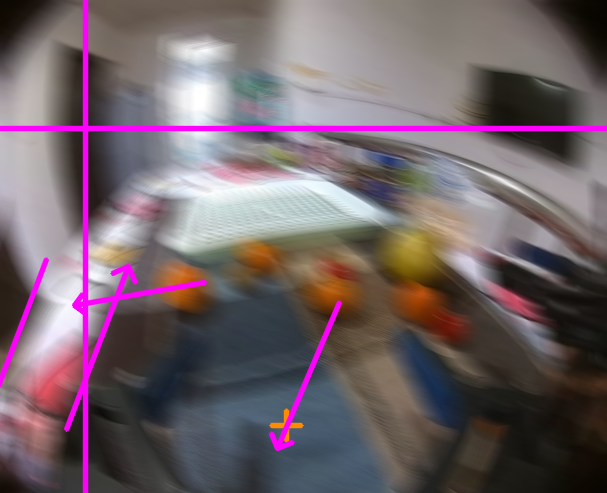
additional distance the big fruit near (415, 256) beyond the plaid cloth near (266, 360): 0.05 meters
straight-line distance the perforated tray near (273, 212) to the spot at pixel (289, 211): 0.03 meters
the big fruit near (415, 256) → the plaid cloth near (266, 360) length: 0.17 meters
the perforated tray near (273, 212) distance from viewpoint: 0.39 meters
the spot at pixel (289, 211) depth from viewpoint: 0.40 meters
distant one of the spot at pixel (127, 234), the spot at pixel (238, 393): the spot at pixel (127, 234)
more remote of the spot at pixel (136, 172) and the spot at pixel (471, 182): the spot at pixel (136, 172)
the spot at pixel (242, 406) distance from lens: 0.13 meters
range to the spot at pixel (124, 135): 1.53 meters
